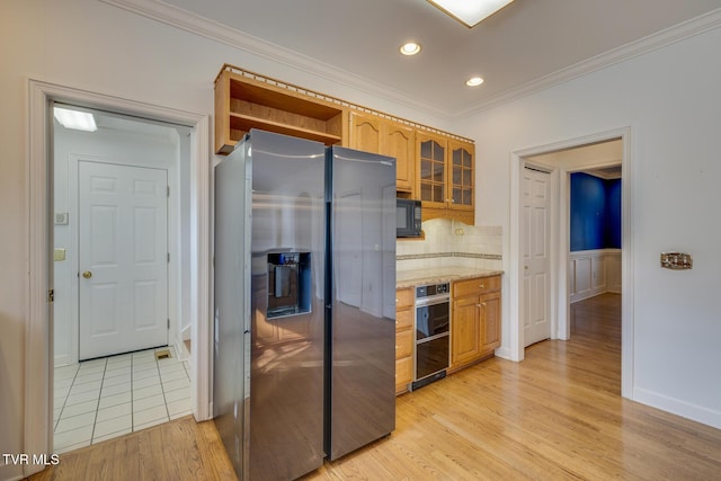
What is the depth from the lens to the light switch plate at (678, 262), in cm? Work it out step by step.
Edges: (660, 261), (692, 261)
True size across the line of sight ≈ 24.7 cm
Size in the image = 692 - 660 = 32 px
Focal length ≈ 310 px
Distance from the camera = focal length * true size / size in the image = 310 * 24.7 / 32 = 239.3 cm
